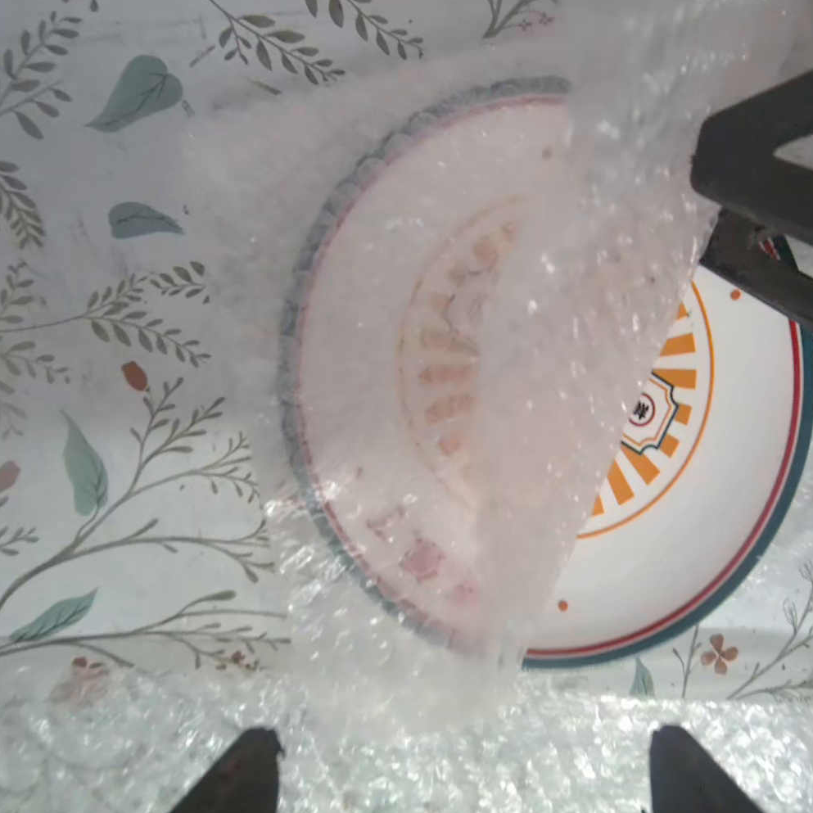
Relative to the end effector, the small dark flower motif at (720, 656) falls on the right.
Aligning the TCP with the plate at (414, 236) requires a shift to the left.
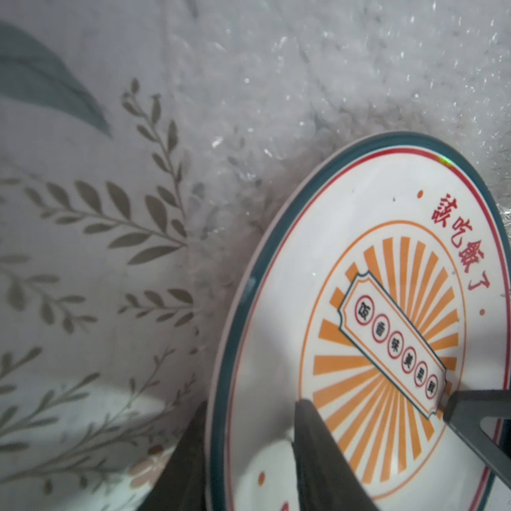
Relative to the end effector, the plate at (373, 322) falls on the right.
